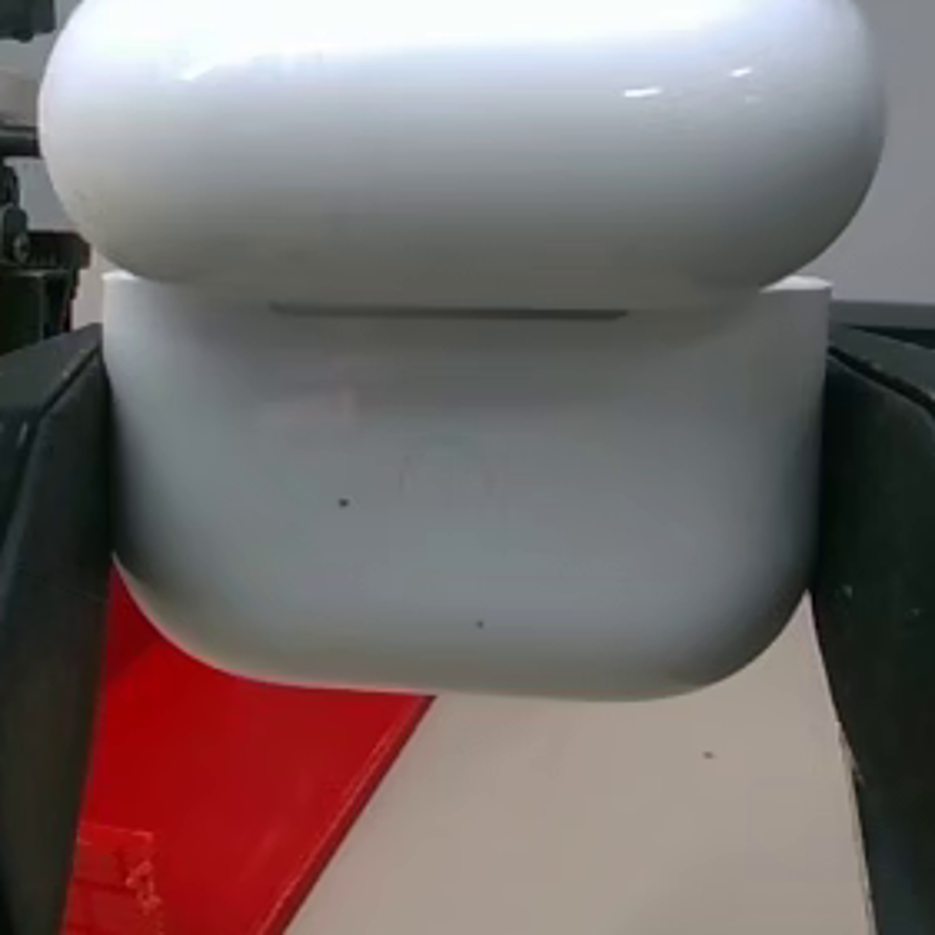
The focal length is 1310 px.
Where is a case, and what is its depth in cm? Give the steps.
Pixel: (470, 364)
Edge pixels: (104, 322), (826, 322)
Size in the image = 826 − 104 = 722 px
Actual size ≈ 4.8 cm
Distance from the camera = focal length × actual size ÷ size in the image = 1310 × 4.8 ÷ 722 = 8.7 cm
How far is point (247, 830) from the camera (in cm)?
24.5
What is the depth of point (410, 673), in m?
0.091
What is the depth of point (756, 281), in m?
0.078
